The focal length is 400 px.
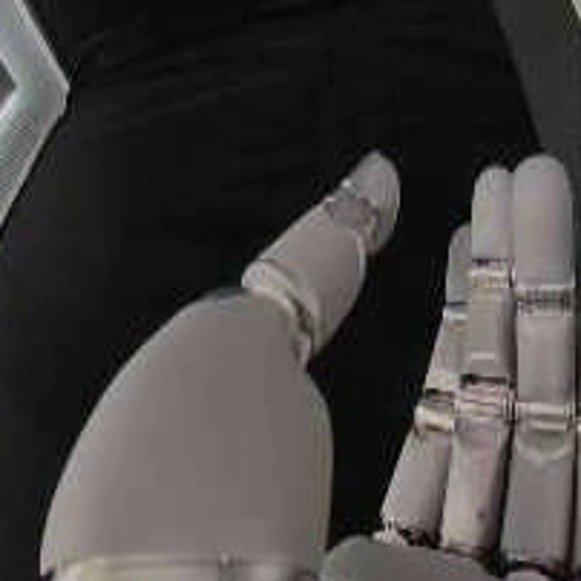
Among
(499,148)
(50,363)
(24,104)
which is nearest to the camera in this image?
(499,148)

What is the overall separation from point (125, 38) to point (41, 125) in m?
0.501

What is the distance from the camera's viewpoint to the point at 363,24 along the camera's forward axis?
1.070m

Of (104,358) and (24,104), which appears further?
(24,104)

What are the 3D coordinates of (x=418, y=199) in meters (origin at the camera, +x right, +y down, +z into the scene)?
(0.262, -0.154, 0.783)

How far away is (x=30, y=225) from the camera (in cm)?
137.6

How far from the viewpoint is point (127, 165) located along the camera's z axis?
1.226 m

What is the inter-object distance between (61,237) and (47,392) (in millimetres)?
444

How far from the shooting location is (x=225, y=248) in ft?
3.028

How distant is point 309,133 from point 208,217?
30.0cm

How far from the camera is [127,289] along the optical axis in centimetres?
100.5

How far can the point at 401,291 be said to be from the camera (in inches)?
26.90

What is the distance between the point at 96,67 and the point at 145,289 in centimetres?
112.7

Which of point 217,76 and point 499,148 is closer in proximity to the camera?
point 499,148

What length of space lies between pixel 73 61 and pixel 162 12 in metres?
0.576

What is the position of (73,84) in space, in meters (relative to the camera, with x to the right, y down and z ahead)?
(-1.063, -0.785, 1.691)

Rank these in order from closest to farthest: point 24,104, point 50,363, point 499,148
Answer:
point 499,148 < point 50,363 < point 24,104

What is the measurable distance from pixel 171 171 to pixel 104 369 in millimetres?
480

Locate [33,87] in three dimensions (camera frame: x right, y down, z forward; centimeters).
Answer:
(-119.9, -73.8, 155.3)

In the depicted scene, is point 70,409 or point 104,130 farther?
point 104,130

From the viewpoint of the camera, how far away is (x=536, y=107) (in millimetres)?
362

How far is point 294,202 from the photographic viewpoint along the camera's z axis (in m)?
0.895

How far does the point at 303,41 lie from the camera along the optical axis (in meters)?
1.133
